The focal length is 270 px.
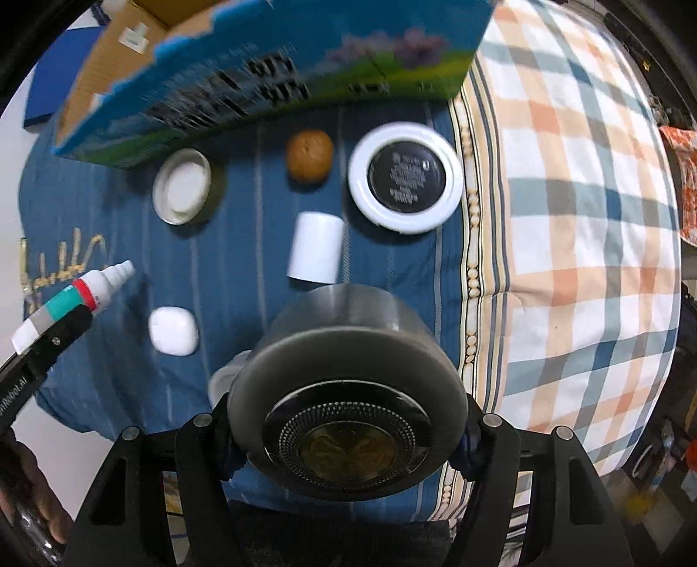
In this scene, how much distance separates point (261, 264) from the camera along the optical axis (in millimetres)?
176

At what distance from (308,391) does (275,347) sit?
0.046ft

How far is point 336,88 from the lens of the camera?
15.4cm

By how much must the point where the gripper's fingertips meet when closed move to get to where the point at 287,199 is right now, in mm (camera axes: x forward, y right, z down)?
(43, -42, -102)

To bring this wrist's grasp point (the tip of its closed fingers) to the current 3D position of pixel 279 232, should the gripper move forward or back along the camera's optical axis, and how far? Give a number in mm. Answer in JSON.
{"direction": "forward", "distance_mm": 45}

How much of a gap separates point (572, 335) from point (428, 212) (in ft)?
0.524

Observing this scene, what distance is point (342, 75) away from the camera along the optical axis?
0.140m

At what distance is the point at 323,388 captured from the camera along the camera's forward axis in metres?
0.065

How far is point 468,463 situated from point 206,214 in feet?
0.707

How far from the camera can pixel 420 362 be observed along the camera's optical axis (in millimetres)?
65

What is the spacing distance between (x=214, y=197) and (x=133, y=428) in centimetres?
16.9

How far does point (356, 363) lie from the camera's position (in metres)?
0.065

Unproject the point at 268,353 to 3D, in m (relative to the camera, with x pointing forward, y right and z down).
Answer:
(0.065, -0.020, 0.015)

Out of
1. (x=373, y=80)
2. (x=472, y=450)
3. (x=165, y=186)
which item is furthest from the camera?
(x=165, y=186)

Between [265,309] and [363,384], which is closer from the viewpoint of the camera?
[363,384]

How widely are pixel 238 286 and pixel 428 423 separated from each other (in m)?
0.156

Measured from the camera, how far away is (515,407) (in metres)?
0.174

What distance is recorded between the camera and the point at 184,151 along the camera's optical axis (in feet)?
0.558

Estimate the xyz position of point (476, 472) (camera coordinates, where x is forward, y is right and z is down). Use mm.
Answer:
(62, 40, 54)

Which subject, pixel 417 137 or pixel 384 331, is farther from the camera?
pixel 417 137

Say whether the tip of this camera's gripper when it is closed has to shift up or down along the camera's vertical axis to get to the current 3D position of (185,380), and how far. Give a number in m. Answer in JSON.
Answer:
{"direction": "down", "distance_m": 0.039}

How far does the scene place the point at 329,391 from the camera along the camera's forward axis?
0.065m

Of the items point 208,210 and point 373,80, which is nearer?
point 373,80

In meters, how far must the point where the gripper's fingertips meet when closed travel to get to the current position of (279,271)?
0.083

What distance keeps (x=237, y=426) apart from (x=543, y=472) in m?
0.098

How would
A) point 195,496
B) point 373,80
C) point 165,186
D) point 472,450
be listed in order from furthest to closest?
point 165,186 → point 373,80 → point 472,450 → point 195,496

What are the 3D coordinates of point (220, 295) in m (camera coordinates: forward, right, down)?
(0.183, -0.093, 0.000)
